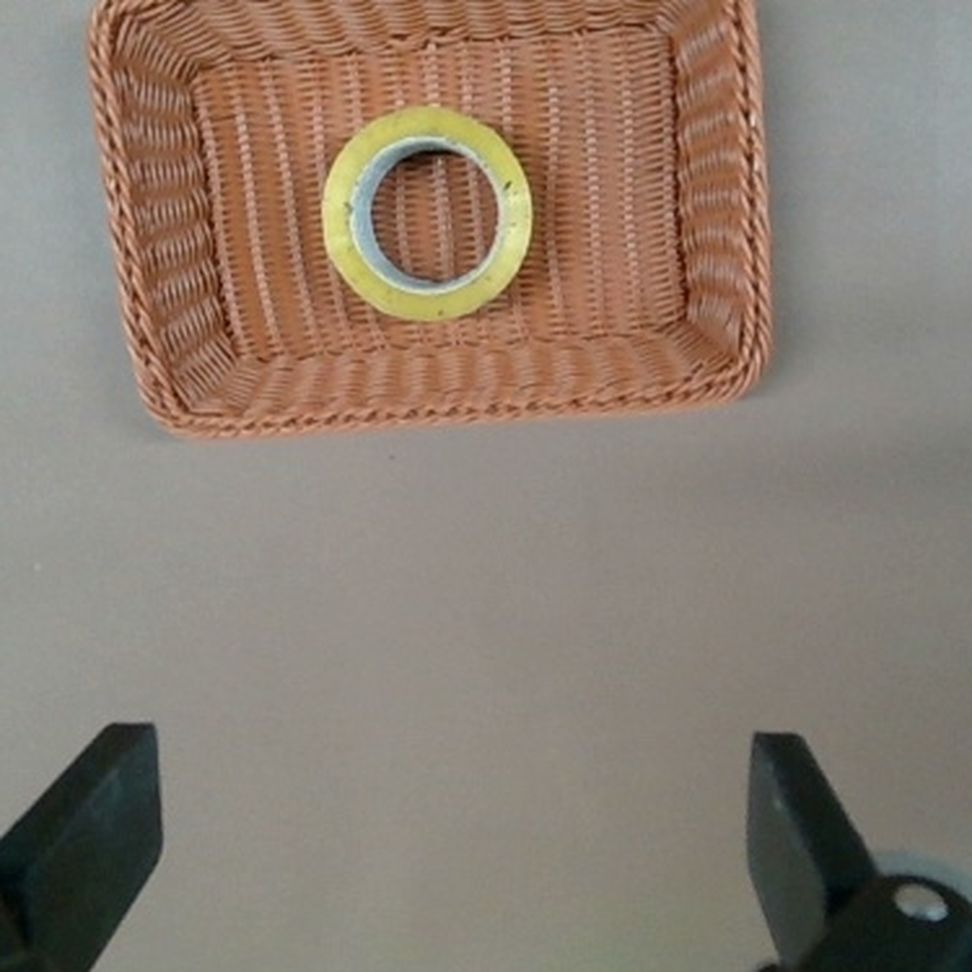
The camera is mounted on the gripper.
Would a sleeve tailored to the tape be too loose on the brown basket near [605, 47]?
no
With a close-up lens at one fixed working distance, which of the brown basket near [605, 47] or the tape would take less scanning to image completely?
the tape
